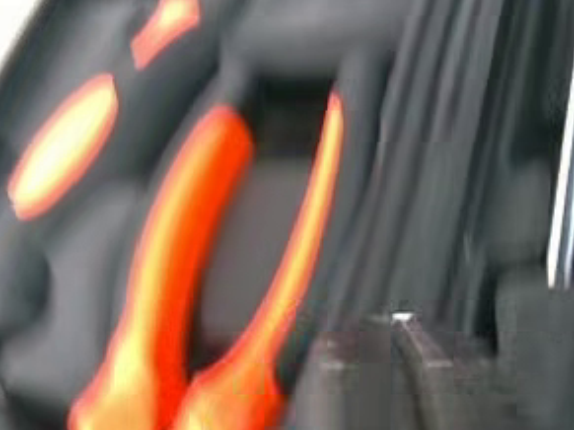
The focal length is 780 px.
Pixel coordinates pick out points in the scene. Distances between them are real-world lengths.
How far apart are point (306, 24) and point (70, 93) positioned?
7.1 cm

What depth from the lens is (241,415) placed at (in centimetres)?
13.5

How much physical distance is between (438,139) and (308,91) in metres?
0.046

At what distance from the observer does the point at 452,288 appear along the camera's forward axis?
0.436 ft

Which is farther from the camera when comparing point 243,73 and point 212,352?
point 243,73

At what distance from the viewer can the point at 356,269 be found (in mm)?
142

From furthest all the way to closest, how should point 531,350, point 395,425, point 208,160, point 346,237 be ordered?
point 208,160 > point 346,237 > point 531,350 > point 395,425

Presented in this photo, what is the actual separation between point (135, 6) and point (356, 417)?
186 mm

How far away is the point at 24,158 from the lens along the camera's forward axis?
0.688 ft

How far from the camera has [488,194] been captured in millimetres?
143

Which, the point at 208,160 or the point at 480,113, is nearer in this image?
the point at 480,113

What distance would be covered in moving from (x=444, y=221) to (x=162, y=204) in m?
0.066

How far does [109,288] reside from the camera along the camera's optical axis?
172 mm

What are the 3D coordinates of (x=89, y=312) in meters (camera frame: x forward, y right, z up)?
(0.171, -0.043, -0.022)

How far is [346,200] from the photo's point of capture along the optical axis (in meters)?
0.153

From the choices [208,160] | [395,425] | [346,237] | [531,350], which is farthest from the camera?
[208,160]

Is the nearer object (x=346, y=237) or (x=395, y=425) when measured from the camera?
(x=395, y=425)

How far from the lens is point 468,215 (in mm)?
140

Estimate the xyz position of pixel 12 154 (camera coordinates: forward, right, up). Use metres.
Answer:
(0.216, -0.074, 0.016)

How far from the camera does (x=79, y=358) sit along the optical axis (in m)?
0.165

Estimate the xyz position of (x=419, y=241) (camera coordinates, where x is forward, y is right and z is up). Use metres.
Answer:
(0.139, 0.024, -0.005)

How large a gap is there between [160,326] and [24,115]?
9.8 centimetres

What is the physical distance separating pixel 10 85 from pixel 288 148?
10.0 centimetres
